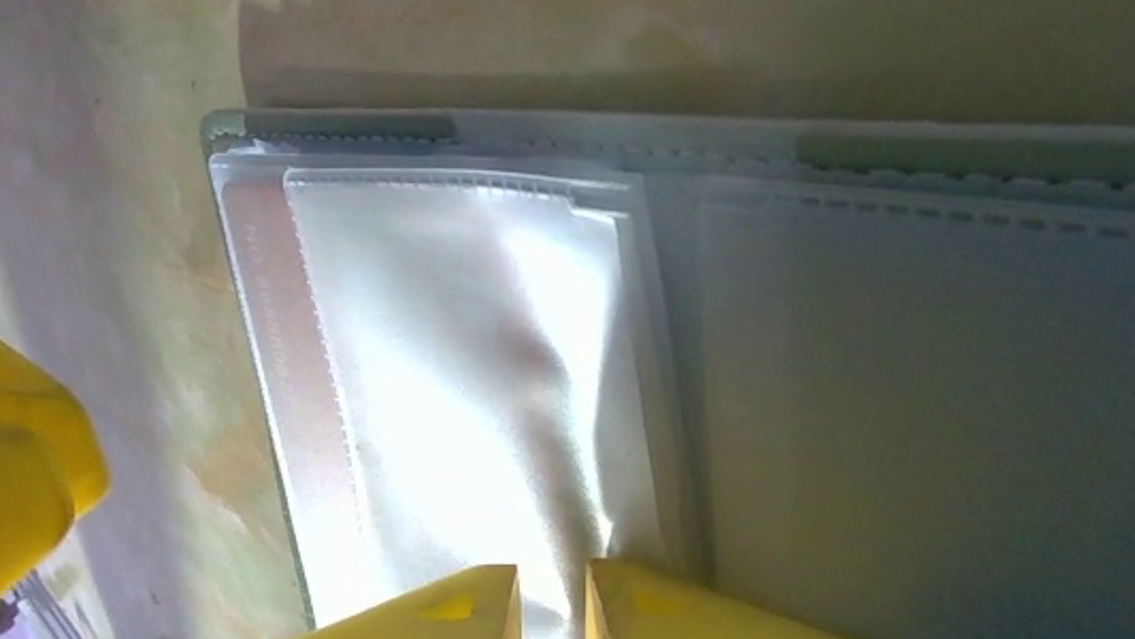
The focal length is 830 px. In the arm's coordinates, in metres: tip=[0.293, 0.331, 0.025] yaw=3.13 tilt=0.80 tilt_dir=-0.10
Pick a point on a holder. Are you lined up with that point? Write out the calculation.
Holder: at (961, 403)
Spot straight below the gripper: (574, 587)
Offset right in the image ≈ 0.037 m
Offset up in the image ≈ 0.036 m
Image right, in the arm's axes = (cos(yaw), sin(yaw)) = (cos(3.13), sin(3.13)) = (-1.000, 0.012)
Image up, in the arm's axes = (-sin(yaw), cos(yaw)) = (-0.012, -1.000)
Move = offset right × image right + offset up × image up = 0.037 × (-1.000, 0.012) + 0.036 × (-0.012, -1.000) = (-0.037, -0.036) m
Target = tip + move = (0.293, 0.331) + (-0.037, -0.036) = (0.256, 0.295) m
Distance to move = √((-0.037)² + (-0.036)²) = 0.052 m
Lined up (within 0.02 m)? 0.052 ≥ 0.02, so no
